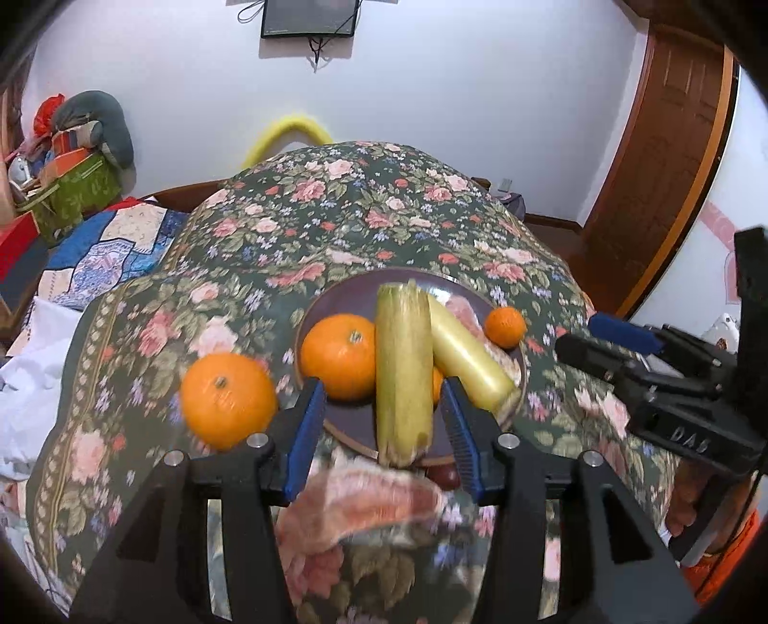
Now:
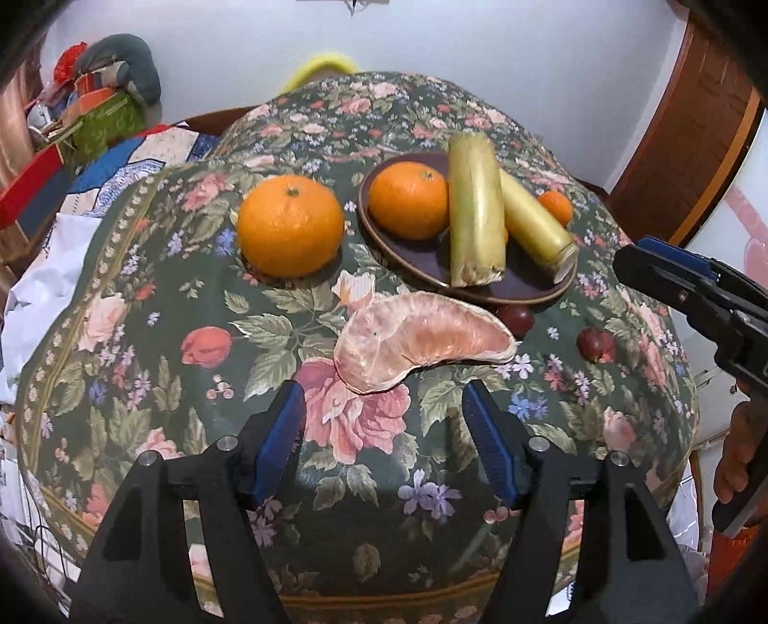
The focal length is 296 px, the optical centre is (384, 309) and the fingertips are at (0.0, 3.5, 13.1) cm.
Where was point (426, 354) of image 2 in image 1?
[354, 525]
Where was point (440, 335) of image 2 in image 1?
[365, 510]
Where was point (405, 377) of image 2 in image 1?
[336, 543]
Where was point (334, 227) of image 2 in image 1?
[264, 408]
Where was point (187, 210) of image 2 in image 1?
[142, 355]
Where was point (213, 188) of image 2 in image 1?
[162, 331]
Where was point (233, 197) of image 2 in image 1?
[180, 348]
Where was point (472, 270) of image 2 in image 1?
[394, 454]
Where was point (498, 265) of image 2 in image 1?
[423, 439]
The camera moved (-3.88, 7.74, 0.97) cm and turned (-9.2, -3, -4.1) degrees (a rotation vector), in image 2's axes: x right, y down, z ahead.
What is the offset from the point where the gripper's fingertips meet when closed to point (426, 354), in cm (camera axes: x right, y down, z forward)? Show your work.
In image 1: (354, 525)
Lens distortion: too large to triangulate
Depth by eye ~ 14.4 cm
Right of the camera = (x - centre x) * depth / focal length = (426 - 384) * 14.4 / 296 = 2.0 cm
Down from the camera = (y - centre y) * depth / focal length = (354 - 309) * 14.4 / 296 = 2.2 cm
Offset = (right, down, depth) - fingertips = (2.0, 2.2, 14.4) - (0.0, 3.5, 13.1) = (2.0, -1.3, 1.3) cm
Is that point where the fingertips would close? no
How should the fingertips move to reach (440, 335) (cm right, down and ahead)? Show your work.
In image 1: (365, 510)
Lens distortion: too large to triangulate
Depth by eye ~ 14.7 cm
Right of the camera = (x - centre x) * depth / focal length = (440 - 384) * 14.7 / 296 = 2.8 cm
Down from the camera = (y - centre y) * depth / focal length = (335 - 309) * 14.7 / 296 = 1.3 cm
Offset = (right, down, depth) - fingertips = (2.8, 1.3, 14.7) - (0.0, 3.5, 13.1) = (2.8, -2.2, 1.6) cm
Is that point where the fingertips would close? no
